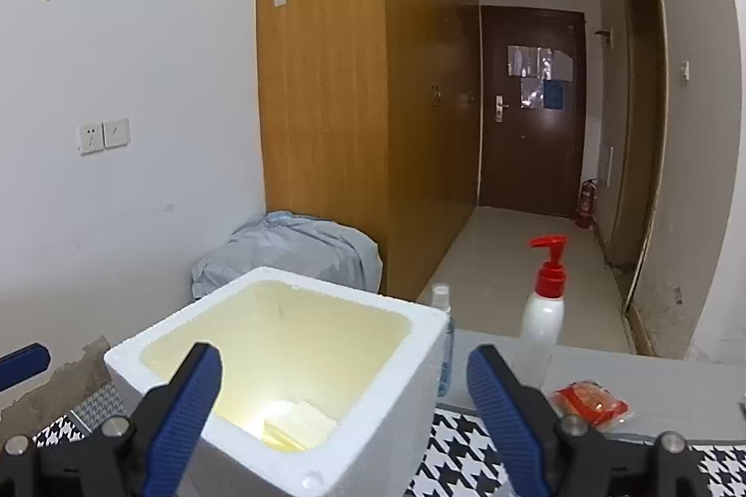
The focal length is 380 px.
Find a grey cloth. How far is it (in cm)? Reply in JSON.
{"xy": [316, 247], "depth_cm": 139.9}
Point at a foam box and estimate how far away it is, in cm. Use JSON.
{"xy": [354, 355], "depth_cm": 30.6}
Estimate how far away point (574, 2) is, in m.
2.554
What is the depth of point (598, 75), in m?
2.709
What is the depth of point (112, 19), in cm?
86.3
